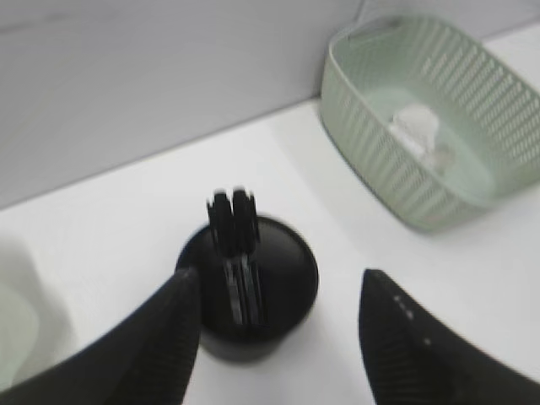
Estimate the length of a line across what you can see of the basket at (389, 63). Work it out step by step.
Actual size ≈ 16.4 cm
Opposite edges: (361, 177), (493, 57)
Size in pixels = sqrt((493 - 361)^2 + (177 - 57)^2) = 178 px
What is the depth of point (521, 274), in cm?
36.3
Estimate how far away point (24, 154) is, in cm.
30.5
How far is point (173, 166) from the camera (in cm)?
37.9
